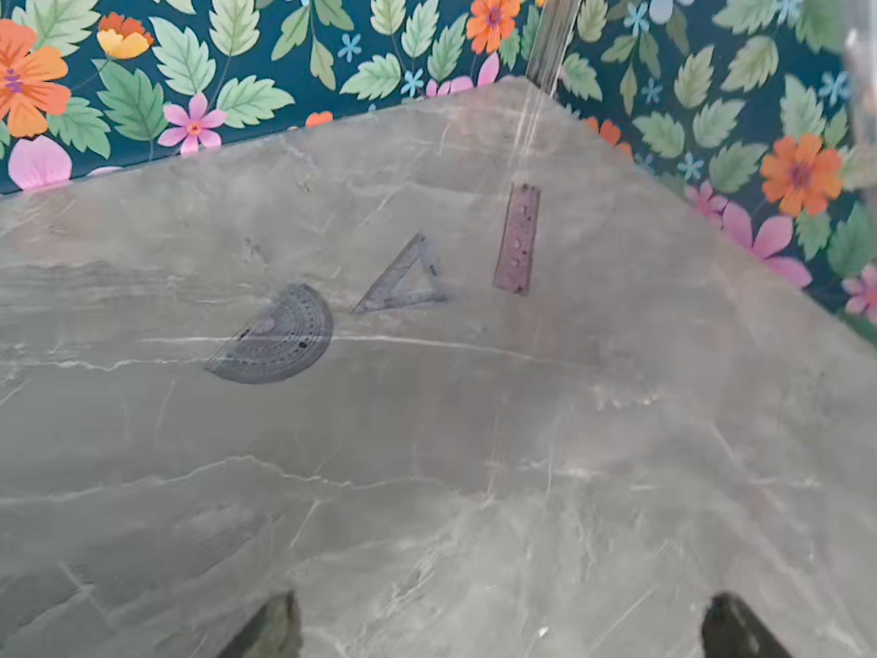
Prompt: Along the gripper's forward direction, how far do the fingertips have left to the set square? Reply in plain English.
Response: Close to 15.3 inches.

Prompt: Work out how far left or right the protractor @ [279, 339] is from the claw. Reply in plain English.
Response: Best guess: 6.7 inches to the left.

